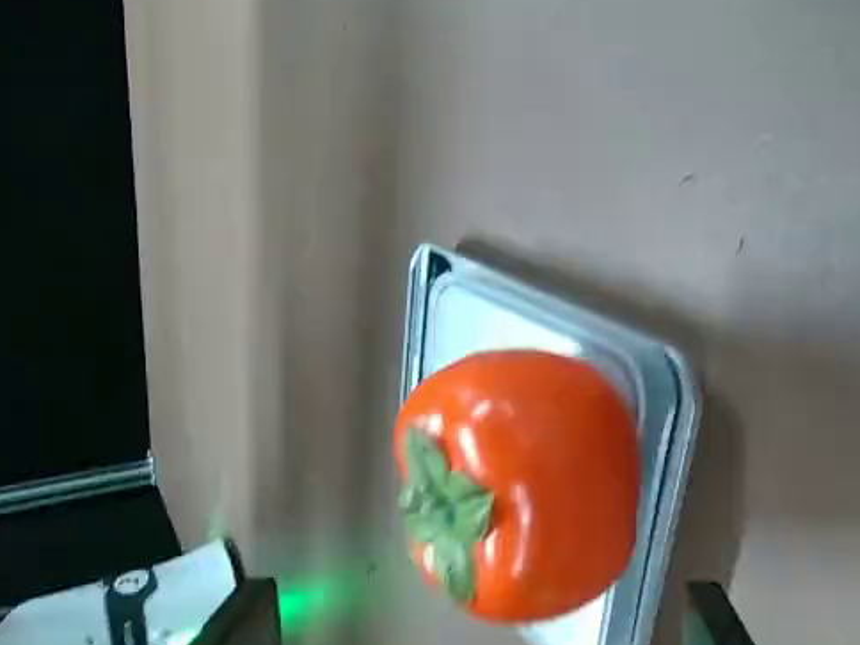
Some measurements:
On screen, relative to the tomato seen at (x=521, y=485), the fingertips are lower.
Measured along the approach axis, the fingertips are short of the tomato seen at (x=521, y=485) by 0.035 metres.
